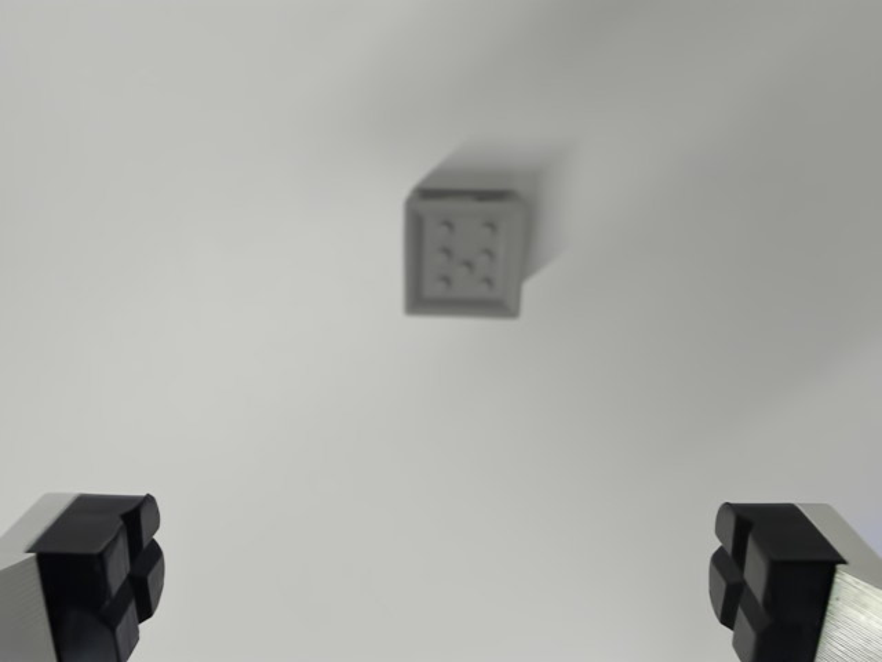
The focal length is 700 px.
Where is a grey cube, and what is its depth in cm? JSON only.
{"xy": [463, 235], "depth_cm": 31.6}
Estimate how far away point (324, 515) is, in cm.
41.5
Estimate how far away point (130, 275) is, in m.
0.37
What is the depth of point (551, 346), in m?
0.38
